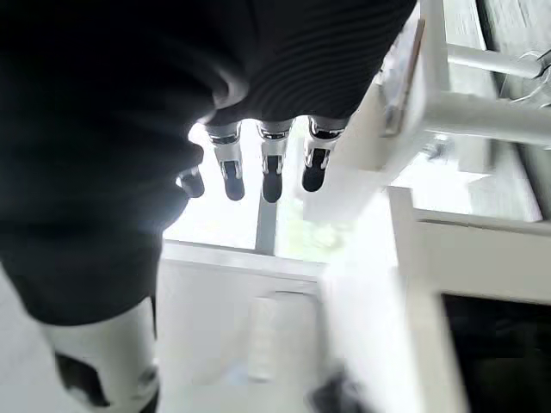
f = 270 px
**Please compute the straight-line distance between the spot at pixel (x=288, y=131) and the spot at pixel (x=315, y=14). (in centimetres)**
About 8 cm apart.

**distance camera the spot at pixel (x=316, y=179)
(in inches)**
About 6 in from the camera.

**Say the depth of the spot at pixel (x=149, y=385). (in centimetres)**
Its depth is about 8 cm.

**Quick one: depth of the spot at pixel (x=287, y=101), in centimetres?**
About 8 cm.

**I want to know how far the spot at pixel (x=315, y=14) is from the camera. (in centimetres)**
6 cm or so.

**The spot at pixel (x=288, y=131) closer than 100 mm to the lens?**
no

